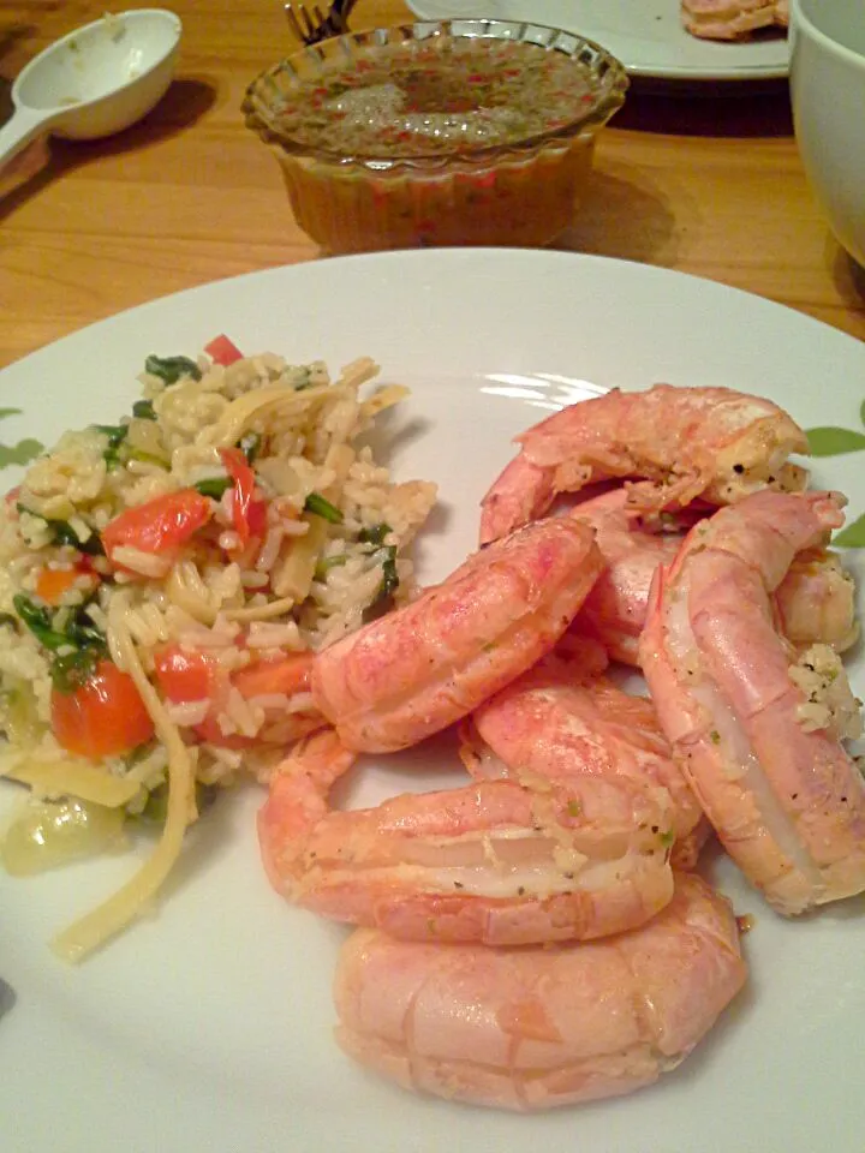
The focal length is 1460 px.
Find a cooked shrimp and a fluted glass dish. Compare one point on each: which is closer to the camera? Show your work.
Cooked shrimp: at (467, 853), depth ≈ 29.3 cm
Fluted glass dish: at (437, 131), depth ≈ 48.7 cm
Depths: 29.3 < 48.7
Answer: cooked shrimp
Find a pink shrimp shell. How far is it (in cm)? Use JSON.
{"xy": [543, 1009], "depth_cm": 28.0}
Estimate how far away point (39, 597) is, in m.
0.370
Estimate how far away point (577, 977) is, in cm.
28.4
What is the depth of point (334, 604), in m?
0.384
